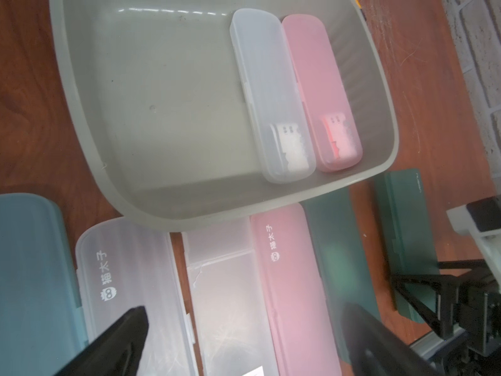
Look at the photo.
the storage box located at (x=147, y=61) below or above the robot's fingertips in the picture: above
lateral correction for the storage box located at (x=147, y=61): left
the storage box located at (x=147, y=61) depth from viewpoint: 23 centimeters
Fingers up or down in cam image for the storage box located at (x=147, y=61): up
